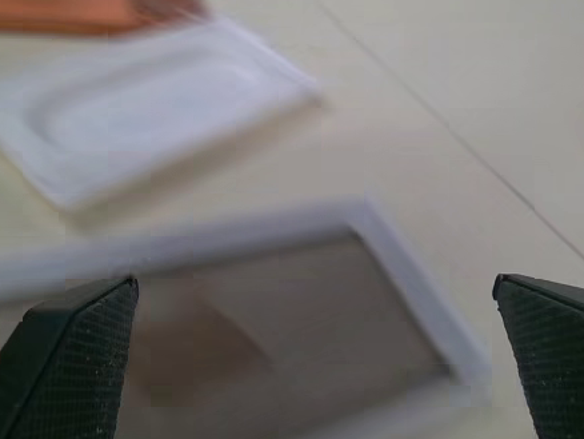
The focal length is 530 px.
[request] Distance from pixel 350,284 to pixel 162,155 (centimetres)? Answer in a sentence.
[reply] Pixel 162,155 and pixel 350,284 sit about 10.8 centimetres from each other.
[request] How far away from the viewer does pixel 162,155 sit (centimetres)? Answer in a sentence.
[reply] Relative to the camera, pixel 162,155 sits at a depth of 25.0 centimetres.
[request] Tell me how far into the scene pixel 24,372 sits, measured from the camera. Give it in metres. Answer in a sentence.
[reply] Measured from the camera, pixel 24,372 is 0.061 metres away.
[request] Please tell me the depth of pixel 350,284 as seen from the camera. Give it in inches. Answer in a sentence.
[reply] In camera coordinates, pixel 350,284 has a depth of 8.7 inches.
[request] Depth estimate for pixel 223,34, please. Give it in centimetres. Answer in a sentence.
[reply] The z-distance from the camera to pixel 223,34 is 34.8 centimetres.
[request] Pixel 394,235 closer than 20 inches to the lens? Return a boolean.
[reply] true
